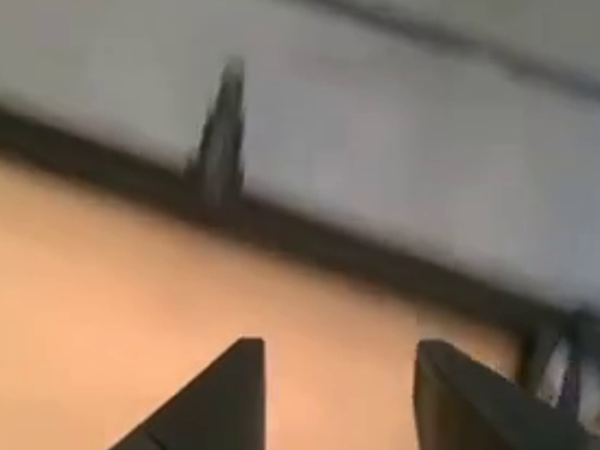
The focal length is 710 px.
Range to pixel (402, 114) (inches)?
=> About 62.6in from the camera.
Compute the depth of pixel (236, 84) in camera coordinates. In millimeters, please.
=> About 317mm.
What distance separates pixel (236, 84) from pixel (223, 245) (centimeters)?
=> I'd say 7.2cm.
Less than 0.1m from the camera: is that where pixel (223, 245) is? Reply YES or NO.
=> NO
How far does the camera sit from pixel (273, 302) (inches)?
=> 11.7in.
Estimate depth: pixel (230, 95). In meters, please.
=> 0.313m or so.
